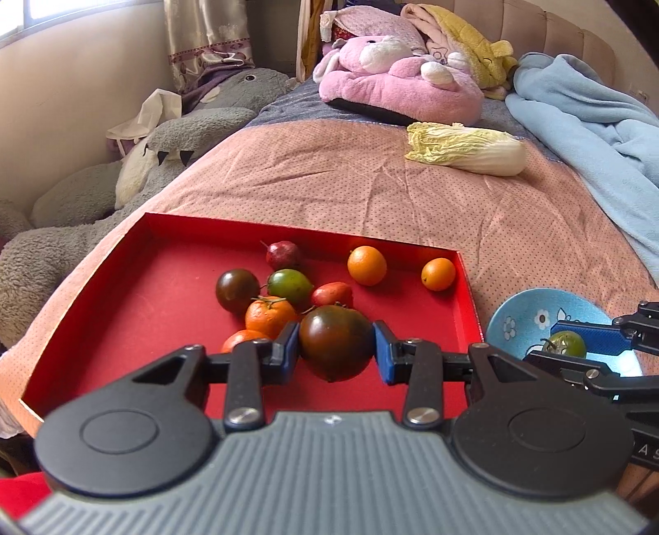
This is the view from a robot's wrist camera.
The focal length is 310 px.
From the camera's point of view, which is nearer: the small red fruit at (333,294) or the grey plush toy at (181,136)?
the small red fruit
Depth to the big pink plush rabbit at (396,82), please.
53.2 centimetres
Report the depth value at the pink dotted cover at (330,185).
40.0 centimetres
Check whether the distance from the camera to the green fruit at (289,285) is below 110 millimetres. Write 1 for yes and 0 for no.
0
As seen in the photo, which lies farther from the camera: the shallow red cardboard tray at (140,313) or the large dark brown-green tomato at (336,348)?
the shallow red cardboard tray
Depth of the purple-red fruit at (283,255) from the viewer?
26.5 centimetres
